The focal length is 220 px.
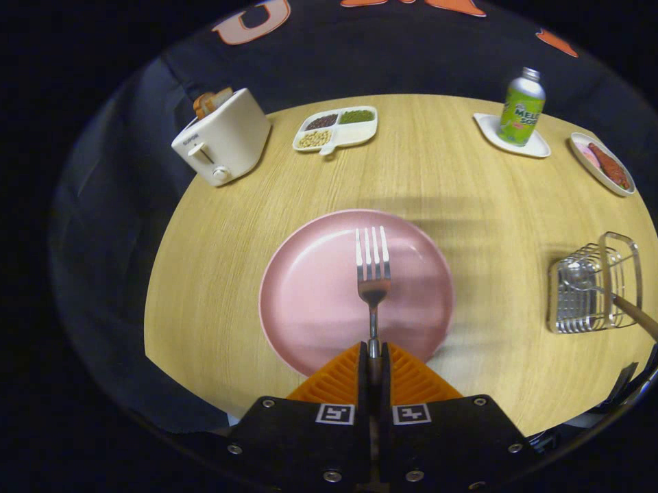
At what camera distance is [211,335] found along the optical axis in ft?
0.935

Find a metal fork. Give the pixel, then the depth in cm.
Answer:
[374,270], 16.1 cm

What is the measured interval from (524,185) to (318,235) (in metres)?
0.304

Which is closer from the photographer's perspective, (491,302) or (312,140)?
(491,302)

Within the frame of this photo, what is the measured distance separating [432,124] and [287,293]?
1.338 feet

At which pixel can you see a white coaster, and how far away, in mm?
[535, 149], 230 mm

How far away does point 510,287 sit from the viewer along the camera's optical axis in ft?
0.599

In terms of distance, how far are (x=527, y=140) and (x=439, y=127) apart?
0.170 metres

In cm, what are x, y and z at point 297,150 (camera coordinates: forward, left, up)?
(37.3, 6.4, 19.9)

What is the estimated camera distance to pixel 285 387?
21.8 centimetres

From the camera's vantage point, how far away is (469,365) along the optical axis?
0.545ft

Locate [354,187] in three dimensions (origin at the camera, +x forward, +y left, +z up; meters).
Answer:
(0.312, -0.033, 0.097)

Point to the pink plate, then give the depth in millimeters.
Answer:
(308, 287), 256 millimeters

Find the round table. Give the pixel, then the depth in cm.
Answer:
(424, 172), 28.5 cm

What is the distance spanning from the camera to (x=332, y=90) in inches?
20.81

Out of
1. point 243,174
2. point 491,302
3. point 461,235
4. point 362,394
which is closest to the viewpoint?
point 362,394

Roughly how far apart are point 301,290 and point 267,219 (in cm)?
14.7

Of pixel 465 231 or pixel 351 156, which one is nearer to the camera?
pixel 465 231

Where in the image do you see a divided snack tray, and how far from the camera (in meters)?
(336,127), 0.375 meters

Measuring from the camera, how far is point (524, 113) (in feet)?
0.584

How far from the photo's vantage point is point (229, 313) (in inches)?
11.30

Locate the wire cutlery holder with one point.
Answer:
(595, 287)

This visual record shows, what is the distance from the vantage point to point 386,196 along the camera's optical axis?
287mm
